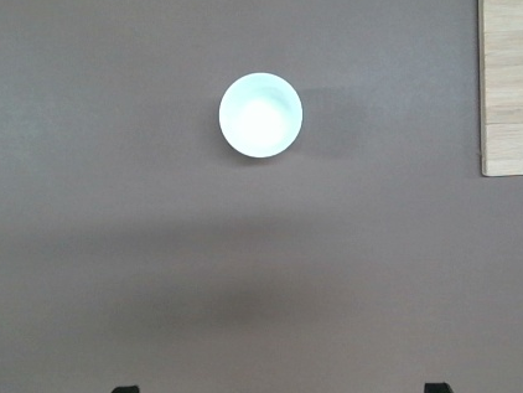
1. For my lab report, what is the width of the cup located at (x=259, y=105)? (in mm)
approximately 77 mm
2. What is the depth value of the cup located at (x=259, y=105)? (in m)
approximately 0.479 m
